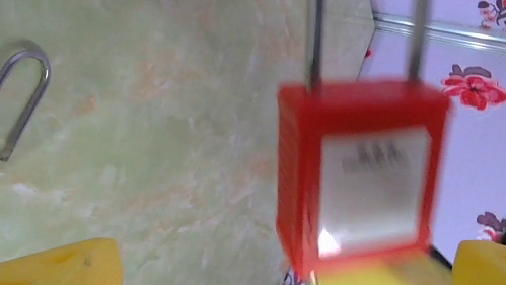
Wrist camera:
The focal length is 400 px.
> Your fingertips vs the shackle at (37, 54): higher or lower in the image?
lower
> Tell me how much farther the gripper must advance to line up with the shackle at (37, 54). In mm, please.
124
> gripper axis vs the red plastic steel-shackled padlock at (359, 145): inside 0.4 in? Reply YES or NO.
NO
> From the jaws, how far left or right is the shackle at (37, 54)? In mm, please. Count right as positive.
-132
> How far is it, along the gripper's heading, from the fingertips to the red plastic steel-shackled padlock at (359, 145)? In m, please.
0.006
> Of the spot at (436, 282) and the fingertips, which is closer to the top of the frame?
the fingertips
